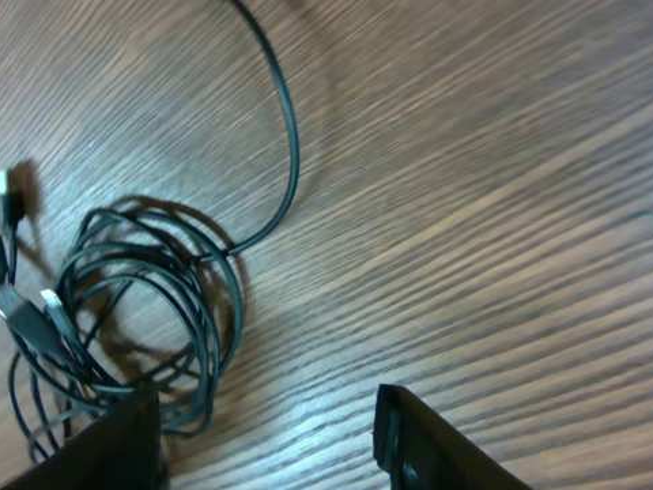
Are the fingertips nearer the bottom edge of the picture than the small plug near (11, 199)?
yes
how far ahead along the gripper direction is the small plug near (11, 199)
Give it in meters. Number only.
0.144
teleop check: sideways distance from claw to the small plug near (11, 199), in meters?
0.138 left
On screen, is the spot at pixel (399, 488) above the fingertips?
no
